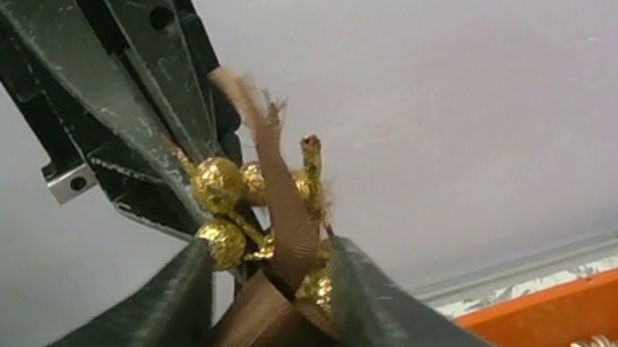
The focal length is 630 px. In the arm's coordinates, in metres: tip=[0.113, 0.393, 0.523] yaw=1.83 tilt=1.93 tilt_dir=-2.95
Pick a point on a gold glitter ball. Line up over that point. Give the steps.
Gold glitter ball: pixel (227, 243)
Where the gripper would land: (266, 255)
Gap right in the image ≈ -0.011 m
Gap up in the image ≈ 0.007 m
Image right, in the arm's axes = (cos(yaw), sin(yaw)) = (cos(1.83), sin(1.83)) = (-0.256, 0.967)
Image up, in the arm's axes = (-sin(yaw), cos(yaw)) = (-0.967, -0.256)
Move = gap right × image right + gap up × image up = -0.011 × (-0.256, 0.967) + 0.007 × (-0.967, -0.256) = (-0.004, -0.012) m
Goal = tip + move = (0.113, 0.393) + (-0.004, -0.012) = (0.109, 0.381) m
Length of the move = √((-0.004)² + (-0.012)²) = 0.013 m
Already lined up (within 0.02 m)? 0.013 < 0.02, so yes
